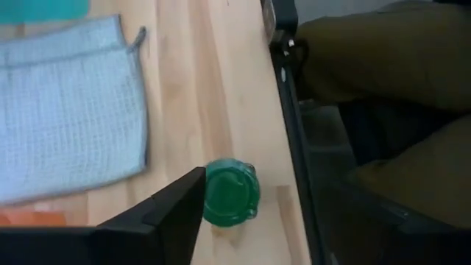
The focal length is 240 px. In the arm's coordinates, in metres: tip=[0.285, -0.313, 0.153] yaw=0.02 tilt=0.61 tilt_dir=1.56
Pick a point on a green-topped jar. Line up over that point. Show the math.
Green-topped jar: pixel (229, 193)
Going straight down, the gripper lands at: (252, 183)
Gap right in the image ≈ -0.014 m
Gap up in the image ≈ -0.007 m
Image right, in the arm's axes = (cos(yaw), sin(yaw)) = (cos(0.02), sin(0.02)) = (1.000, 0.020)
Image up, in the arm's axes = (-sin(yaw), cos(yaw)) = (-0.020, 1.000)
Move = gap right × image right + gap up × image up = -0.014 × (1.000, 0.020) + (-0.007) × (-0.020, 1.000) = (-0.014, -0.007) m
Target = tip + move = (0.285, -0.313) + (-0.014, -0.007) = (0.271, -0.320) m
Distance to move = √((-0.014)² + (-0.007)²) = 0.016 m
Lined up already (within 0.02 m)? 0.016 < 0.02, so yes
